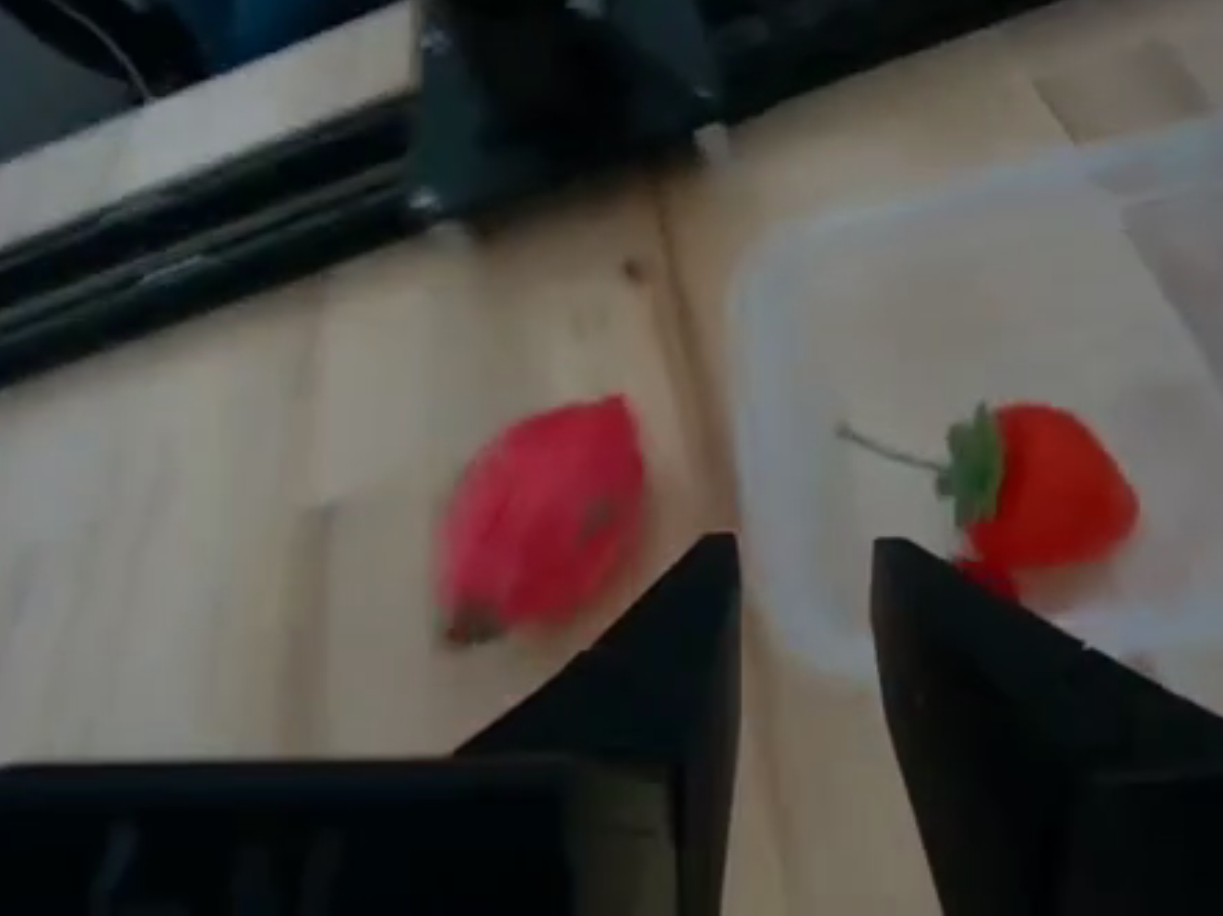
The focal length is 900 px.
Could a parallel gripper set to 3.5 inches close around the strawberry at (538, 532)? Yes.
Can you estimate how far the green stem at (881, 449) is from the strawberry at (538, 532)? Approx. 3.8 inches.
